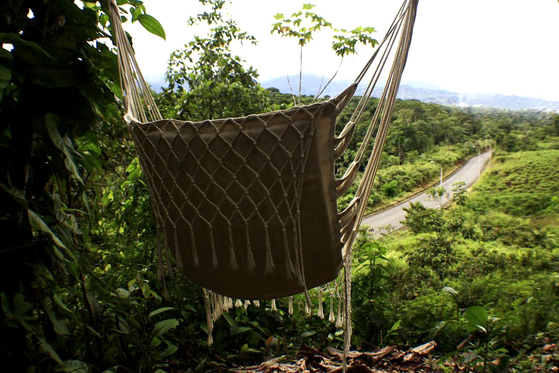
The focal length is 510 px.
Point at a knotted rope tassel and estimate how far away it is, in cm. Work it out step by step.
Location: (268, 254)
Opposite edges: (266, 224), (270, 273)
Size in pixels = √((270 − 266)² + (273 − 224)²) = 49 px
Real size ≈ 18.7 cm
Depth = focal length × real size / size in pixels = 510 × 18.7 / 49 = 194.6 cm
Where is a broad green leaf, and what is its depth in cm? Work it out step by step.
Location: (62, 144)
Opposite edges: (47, 113), (81, 184)
Size in pixels = √((81 − 47)² + (184 − 113)²) = 79 px
Real size ≈ 32.0 cm
Depth = focal length × real size / size in pixels = 510 × 32.0 / 79 = 206.6 cm
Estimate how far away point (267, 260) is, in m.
1.98
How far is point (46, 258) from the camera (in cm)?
222.9
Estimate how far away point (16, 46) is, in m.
2.02
